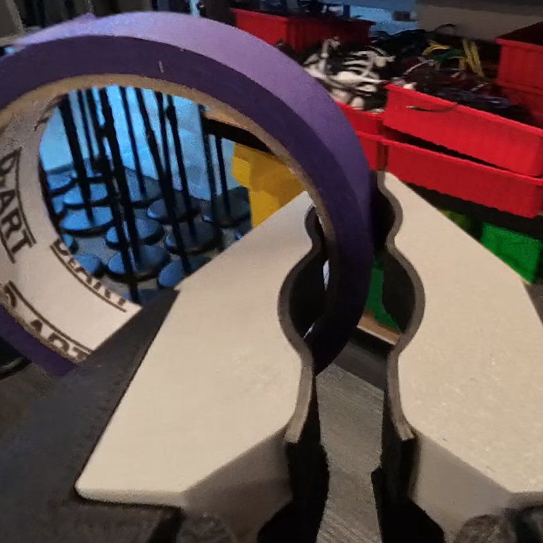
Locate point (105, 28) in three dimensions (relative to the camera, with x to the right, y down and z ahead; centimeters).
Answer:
(-3.1, -4.7, 10.9)

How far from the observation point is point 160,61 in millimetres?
106

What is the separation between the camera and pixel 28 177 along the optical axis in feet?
0.506

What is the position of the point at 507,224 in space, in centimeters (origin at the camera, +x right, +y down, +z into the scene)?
(55.7, -11.3, 121.1)

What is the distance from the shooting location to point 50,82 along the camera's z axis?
112mm

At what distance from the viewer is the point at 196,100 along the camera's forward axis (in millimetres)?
109

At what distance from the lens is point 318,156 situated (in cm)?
10.7

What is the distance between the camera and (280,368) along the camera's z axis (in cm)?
8.2

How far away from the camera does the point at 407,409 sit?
0.073 meters

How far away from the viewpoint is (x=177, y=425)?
3.02 inches

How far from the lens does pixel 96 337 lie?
0.163 meters
